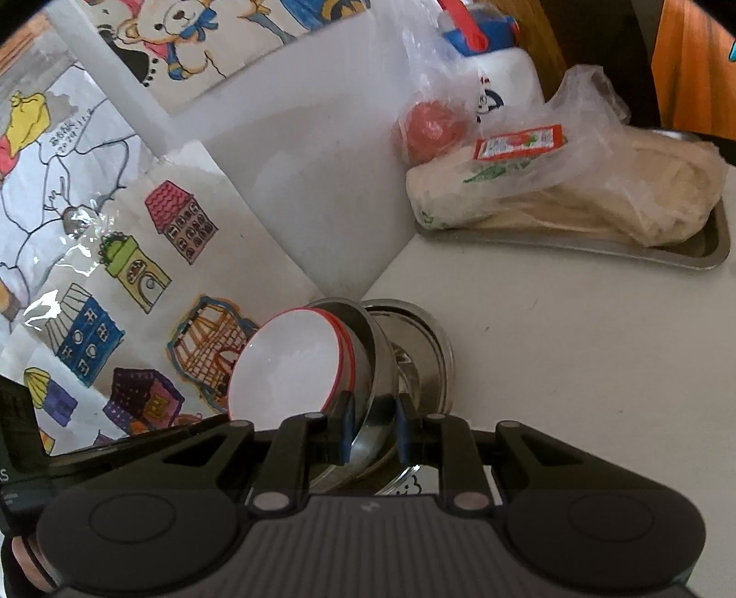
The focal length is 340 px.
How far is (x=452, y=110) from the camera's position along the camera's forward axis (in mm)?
264

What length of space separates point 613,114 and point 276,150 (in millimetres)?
284

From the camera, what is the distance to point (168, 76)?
17.4 centimetres

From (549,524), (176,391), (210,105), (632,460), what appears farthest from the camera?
(176,391)

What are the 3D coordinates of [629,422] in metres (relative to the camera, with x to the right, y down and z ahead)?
(0.145, 0.057, 0.145)

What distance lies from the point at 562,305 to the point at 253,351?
207 mm

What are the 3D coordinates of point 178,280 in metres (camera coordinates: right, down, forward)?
(-0.149, -0.030, 0.232)

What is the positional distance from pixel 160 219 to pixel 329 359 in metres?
0.17

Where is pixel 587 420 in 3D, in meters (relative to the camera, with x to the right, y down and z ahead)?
(0.124, 0.058, 0.161)

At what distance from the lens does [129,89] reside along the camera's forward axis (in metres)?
0.16

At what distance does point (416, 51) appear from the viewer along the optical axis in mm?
254

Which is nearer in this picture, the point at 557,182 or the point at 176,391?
the point at 557,182

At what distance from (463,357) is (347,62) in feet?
0.96

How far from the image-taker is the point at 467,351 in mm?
236

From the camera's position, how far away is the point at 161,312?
0.23 meters

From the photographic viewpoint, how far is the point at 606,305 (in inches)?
7.62

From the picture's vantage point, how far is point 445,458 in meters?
0.07

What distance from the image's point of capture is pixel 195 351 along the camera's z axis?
0.25 metres

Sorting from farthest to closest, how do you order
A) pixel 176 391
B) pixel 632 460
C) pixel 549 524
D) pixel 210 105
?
1. pixel 176 391
2. pixel 210 105
3. pixel 632 460
4. pixel 549 524

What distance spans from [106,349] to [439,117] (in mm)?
344

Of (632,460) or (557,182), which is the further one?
(557,182)

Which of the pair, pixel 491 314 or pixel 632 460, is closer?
pixel 632 460

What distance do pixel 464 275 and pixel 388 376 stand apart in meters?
0.16
